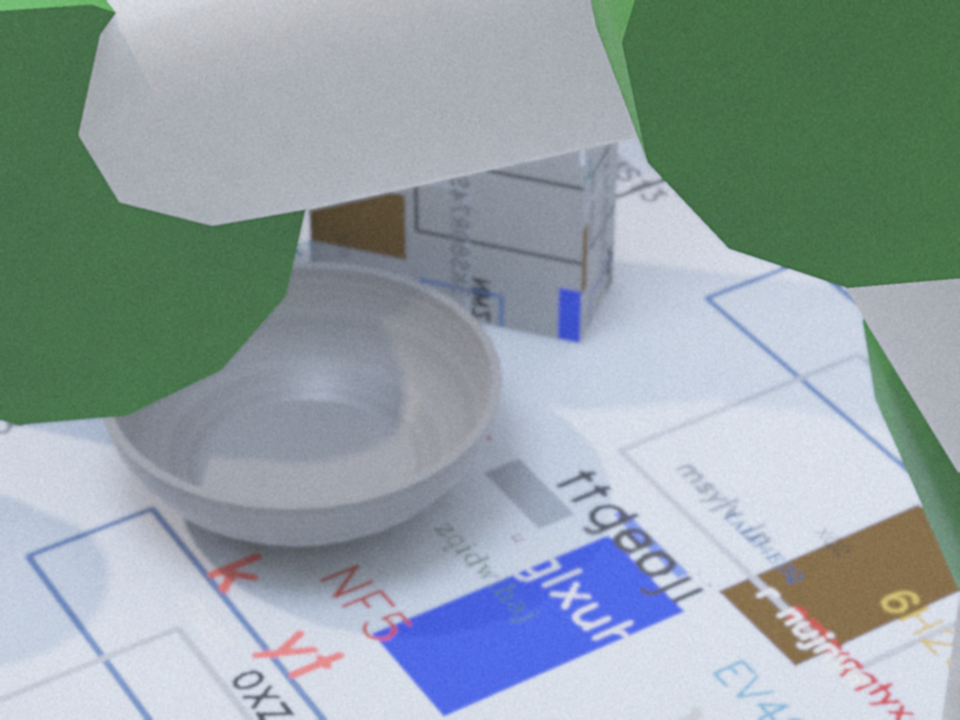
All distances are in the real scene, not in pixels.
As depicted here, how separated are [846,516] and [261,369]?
0.18 m

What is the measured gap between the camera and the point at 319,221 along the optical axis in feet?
2.87

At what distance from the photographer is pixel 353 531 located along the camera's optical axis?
30.02 inches

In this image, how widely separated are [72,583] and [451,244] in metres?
0.17

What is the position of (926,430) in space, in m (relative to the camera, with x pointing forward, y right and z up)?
(0.508, 0.082, -0.013)

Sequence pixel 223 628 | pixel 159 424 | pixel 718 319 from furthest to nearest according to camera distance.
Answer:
1. pixel 718 319
2. pixel 159 424
3. pixel 223 628

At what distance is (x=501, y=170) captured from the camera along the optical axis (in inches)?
33.01

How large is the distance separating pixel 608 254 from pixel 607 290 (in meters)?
0.01

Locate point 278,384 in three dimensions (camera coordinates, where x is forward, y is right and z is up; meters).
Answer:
(0.840, -0.062, -0.007)

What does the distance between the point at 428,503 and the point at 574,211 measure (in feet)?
0.38

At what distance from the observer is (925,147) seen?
1.297ft

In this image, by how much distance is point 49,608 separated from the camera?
770 mm

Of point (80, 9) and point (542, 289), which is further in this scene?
point (542, 289)

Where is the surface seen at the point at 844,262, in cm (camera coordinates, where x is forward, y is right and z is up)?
(40.5, 5.4, 1.4)

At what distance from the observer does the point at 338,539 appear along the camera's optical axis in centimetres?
76.8

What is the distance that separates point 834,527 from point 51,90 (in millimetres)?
376

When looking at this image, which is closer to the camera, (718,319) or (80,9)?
(80,9)

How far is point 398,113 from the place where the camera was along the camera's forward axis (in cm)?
45.1

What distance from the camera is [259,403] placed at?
32.93 inches

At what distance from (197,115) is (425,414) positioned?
1.182 ft

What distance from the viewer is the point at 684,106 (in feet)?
1.26

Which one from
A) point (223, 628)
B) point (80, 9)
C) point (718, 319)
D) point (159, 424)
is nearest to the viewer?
point (80, 9)

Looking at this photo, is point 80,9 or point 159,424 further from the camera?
point 159,424
